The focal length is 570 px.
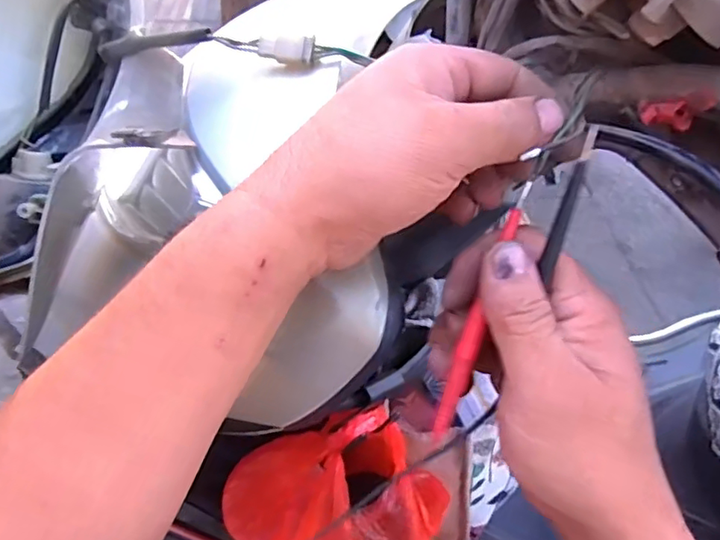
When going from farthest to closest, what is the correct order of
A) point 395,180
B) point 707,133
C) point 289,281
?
point 707,133 > point 289,281 > point 395,180

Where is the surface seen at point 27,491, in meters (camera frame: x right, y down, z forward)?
(-0.135, 0.090, 0.224)

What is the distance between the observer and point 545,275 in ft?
0.828

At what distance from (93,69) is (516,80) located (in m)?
0.331

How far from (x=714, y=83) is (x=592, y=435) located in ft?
0.500

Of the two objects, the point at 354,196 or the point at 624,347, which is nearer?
the point at 354,196

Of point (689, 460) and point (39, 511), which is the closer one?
point (39, 511)

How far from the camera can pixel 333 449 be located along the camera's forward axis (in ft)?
1.341

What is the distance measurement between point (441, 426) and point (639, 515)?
0.085m

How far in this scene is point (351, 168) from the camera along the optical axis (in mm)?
215

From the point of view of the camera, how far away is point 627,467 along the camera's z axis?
9.17 inches

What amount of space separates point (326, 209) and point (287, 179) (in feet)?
0.063

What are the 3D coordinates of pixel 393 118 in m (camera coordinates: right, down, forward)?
(0.012, -0.057, 0.216)

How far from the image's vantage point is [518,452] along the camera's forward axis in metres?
0.236

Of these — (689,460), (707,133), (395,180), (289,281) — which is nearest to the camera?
(395,180)

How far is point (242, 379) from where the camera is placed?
0.263m

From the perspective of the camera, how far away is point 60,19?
39.6 centimetres

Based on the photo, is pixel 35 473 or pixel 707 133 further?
pixel 707 133

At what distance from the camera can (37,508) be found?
0.224m

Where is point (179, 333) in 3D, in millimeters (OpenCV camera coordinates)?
(-73, 26, 227)

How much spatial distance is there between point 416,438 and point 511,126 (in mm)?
335

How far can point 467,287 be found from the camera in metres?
0.261

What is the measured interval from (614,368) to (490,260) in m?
0.065
